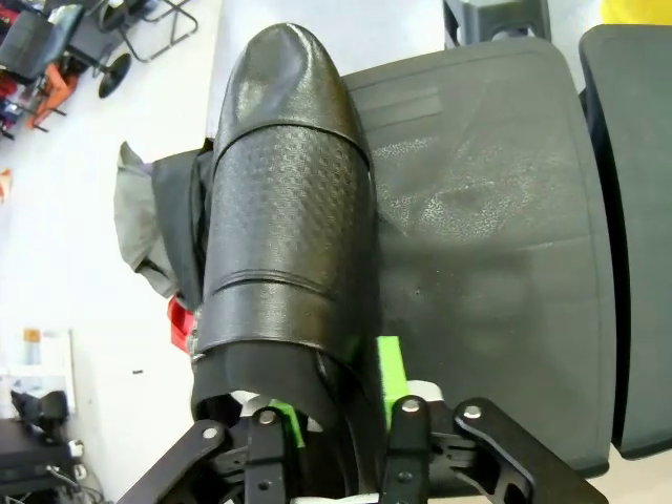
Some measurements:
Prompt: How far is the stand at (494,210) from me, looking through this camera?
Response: 0.180 m

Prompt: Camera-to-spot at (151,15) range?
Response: 2.188 m

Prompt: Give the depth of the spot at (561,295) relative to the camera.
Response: 0.172 m

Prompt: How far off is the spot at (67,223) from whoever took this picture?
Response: 2.026 m

